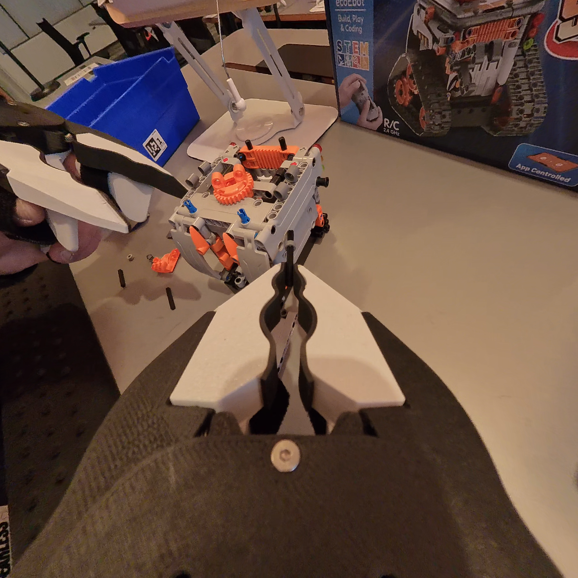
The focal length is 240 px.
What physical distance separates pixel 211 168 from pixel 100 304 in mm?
231

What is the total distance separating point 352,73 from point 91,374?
1.410ft

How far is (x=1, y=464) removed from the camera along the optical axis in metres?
0.21

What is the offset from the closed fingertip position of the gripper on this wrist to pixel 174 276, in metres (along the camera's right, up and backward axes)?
(-0.137, 0.000, -0.136)

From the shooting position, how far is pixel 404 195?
25.5 centimetres

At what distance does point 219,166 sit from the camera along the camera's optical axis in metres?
0.19

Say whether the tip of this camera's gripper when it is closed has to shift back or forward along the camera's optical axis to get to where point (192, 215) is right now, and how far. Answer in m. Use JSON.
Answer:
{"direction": "forward", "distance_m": 0.019}

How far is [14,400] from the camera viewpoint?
0.23 meters

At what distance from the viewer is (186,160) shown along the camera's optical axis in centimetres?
41.4

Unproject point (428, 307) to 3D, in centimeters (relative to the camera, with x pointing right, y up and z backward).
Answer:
(11.2, -1.5, -19.4)

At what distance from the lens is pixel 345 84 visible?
0.990 ft

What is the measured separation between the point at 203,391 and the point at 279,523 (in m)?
0.04

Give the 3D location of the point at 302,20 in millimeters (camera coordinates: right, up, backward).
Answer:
(93, 1831, -1654)

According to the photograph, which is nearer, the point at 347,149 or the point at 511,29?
the point at 511,29

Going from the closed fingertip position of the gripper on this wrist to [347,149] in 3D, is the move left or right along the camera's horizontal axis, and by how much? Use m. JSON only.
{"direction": "right", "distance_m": 0.076}

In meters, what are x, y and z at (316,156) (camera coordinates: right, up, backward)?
(0.021, 0.098, -0.179)

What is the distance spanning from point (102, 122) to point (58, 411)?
0.35m

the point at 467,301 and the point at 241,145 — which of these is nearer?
the point at 467,301

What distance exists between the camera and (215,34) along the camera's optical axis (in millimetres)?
2313

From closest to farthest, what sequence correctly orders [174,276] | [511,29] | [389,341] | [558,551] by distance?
[389,341] → [558,551] → [511,29] → [174,276]

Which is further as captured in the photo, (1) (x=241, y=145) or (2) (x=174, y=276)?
(1) (x=241, y=145)

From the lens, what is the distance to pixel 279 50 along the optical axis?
53.8cm

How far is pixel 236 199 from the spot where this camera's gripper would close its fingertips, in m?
0.06

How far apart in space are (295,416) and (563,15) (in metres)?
0.31

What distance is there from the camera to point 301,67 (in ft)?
1.52

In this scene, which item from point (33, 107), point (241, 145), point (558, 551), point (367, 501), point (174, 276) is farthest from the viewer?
point (241, 145)

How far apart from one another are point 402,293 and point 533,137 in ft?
0.55
